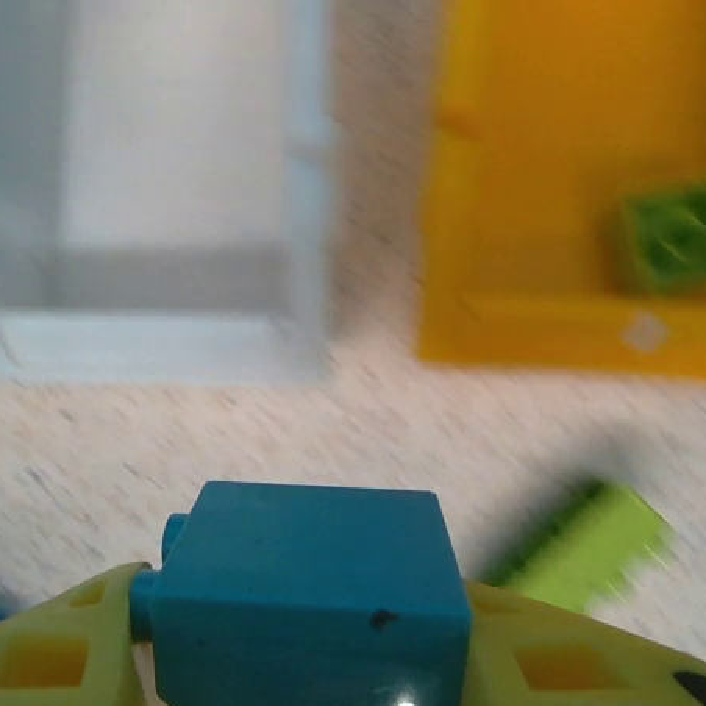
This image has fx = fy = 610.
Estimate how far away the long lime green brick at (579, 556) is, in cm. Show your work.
Actual span: about 3.0 cm
Edge pixels: (547, 520), (614, 596)
Span in pixels = sqrt((614 - 547)^2 + (596 - 520)^2) = 101 px
Depth = focal length * actual span / span in pixels = 610 * 3.0 / 101 = 18.1 cm
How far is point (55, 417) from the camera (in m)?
0.235
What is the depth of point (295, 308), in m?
0.176
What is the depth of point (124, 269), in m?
0.233
